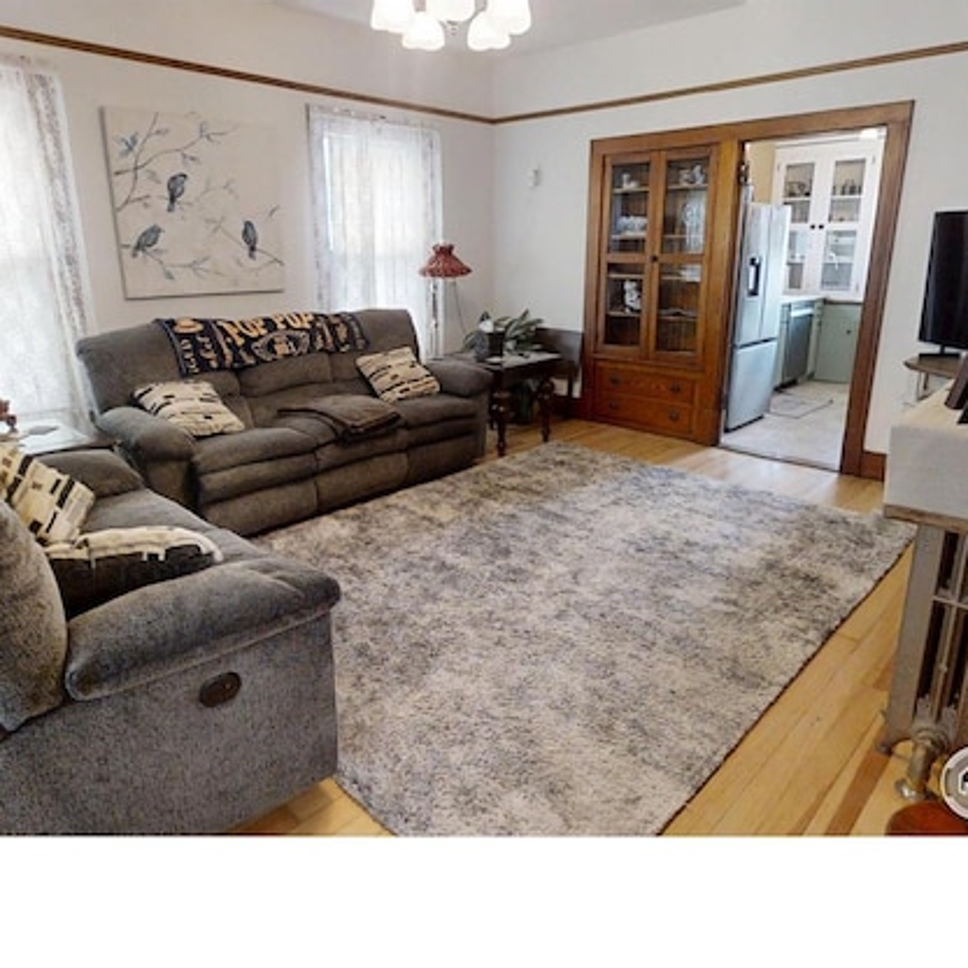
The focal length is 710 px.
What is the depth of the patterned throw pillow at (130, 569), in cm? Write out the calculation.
Edges: (60, 593), (211, 539)
Physical size ≈ 36.1 cm
Size in pixels = sqrt((211 - 60)^2 + (593 - 539)^2) = 160 px
Depth = focal length * physical size / size in pixels = 710 * 36.1 / 160 = 160.2 cm
